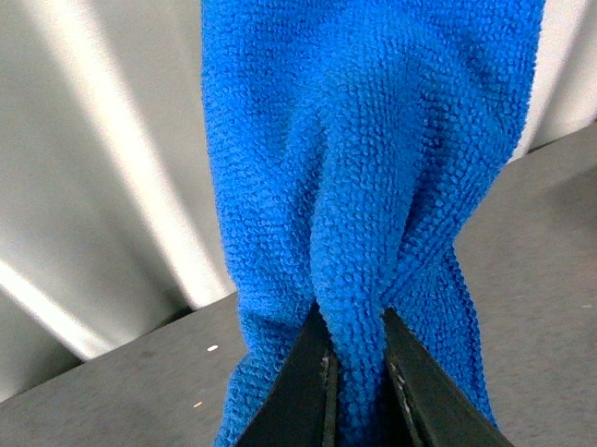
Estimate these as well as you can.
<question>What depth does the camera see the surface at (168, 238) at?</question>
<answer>44.4 centimeters</answer>
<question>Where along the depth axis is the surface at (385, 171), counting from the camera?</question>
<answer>8.6 centimeters</answer>
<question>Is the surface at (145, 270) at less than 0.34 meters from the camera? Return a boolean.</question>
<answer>False</answer>
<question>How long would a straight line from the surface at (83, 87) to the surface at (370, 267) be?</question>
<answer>30.0 centimeters</answer>
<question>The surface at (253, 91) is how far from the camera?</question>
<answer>10.6 centimeters</answer>
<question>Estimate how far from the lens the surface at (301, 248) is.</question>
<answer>9.4 centimeters</answer>
